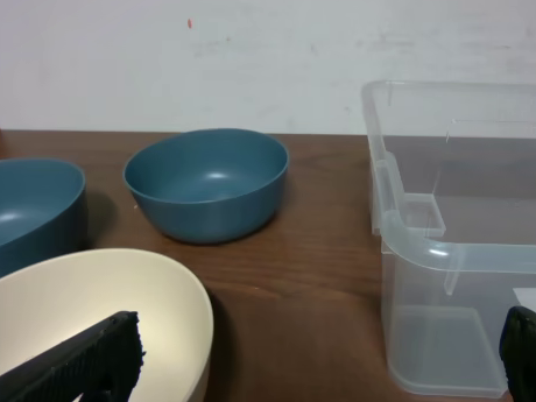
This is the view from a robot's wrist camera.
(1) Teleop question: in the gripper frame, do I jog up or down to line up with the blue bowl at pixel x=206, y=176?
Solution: Down
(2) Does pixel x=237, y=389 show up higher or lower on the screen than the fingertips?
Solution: Lower
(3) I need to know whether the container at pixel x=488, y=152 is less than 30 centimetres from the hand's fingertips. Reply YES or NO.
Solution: NO
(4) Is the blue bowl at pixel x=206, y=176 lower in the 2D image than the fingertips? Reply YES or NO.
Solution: NO
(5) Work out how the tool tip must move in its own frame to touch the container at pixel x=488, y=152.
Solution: Right by 19.0 centimetres, down by 6.5 centimetres and forward by 31.8 centimetres
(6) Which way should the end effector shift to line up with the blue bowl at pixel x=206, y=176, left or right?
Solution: Left
